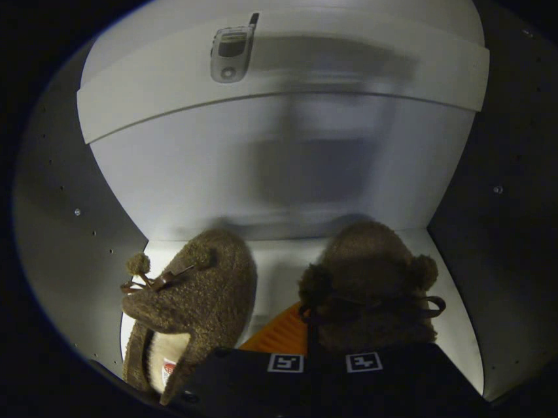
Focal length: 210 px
the white back wall seen at (164, 175) depth from viewpoint:
16cm
more remote of point (263, 198) and the white shelf seen at (360, 64):
point (263, 198)
point (438, 250) depth (from camera):
18cm
depth of point (340, 83):
10cm
depth reading for point (434, 74):
8cm
point (359, 96)/point (235, 139) farther from lens:
point (235, 139)
point (474, 234) distance to camera:
12cm
d(the white shelf seen at (360, 64), point (263, 198)):
13cm
